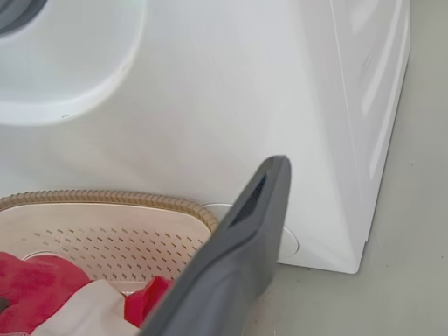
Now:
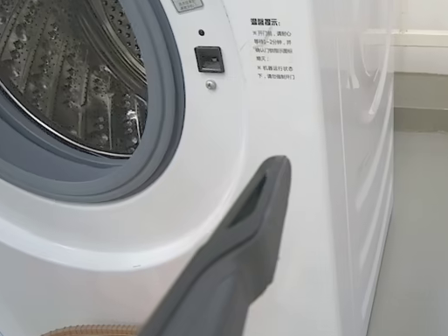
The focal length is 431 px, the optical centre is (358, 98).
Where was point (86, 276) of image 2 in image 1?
[17, 135]
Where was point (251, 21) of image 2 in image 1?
out of view
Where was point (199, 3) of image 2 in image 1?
out of view
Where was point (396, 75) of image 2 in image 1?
out of view
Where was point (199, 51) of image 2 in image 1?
out of view
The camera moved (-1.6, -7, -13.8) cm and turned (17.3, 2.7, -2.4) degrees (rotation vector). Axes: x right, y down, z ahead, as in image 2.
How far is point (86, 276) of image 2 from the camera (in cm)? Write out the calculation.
In image 1: (17, 135)
Lens distortion: too large to triangulate
Depth by eye ≈ 46.7 cm
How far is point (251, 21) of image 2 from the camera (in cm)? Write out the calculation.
In image 1: out of view, so can't triangulate
Depth by eye ≈ 29.8 cm
